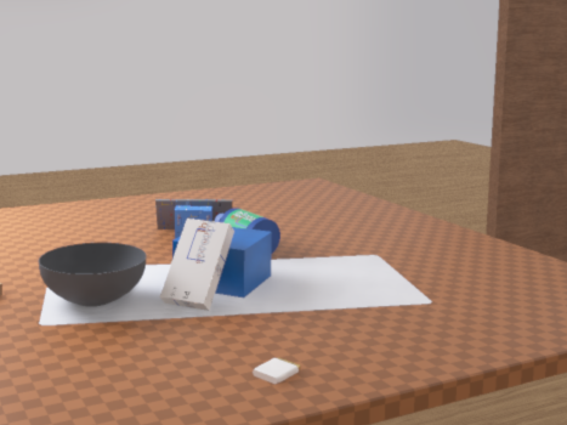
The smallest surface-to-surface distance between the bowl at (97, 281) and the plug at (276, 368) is 25.2 centimetres.
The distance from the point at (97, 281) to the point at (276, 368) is 28.6 centimetres.
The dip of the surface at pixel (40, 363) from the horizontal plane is 0 degrees.
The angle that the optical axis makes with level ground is 14 degrees.
